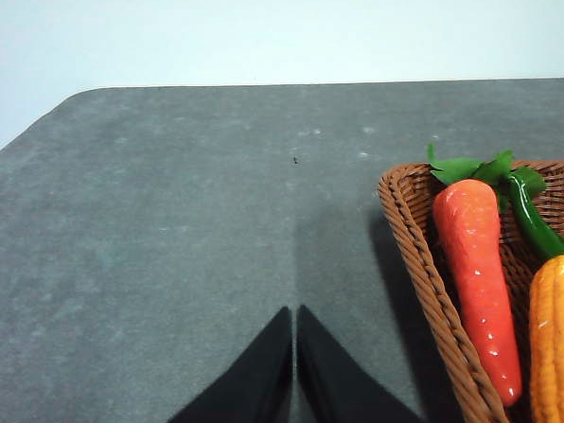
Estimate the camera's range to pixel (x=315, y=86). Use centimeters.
72.0
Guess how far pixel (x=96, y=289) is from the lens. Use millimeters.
314
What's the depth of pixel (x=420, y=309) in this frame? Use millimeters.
284
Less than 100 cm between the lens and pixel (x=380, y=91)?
Yes.
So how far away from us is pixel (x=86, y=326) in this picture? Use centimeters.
28.4
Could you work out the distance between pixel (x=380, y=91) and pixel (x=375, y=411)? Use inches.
26.3
